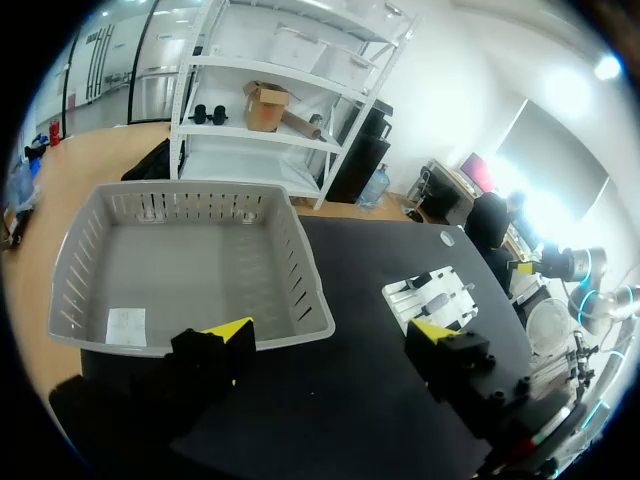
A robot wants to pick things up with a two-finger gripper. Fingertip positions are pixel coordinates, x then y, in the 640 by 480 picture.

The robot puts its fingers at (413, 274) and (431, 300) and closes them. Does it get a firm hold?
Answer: No

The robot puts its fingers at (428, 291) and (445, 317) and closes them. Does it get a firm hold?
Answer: Yes

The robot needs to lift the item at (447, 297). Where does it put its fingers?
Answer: [[427, 296], [438, 316]]

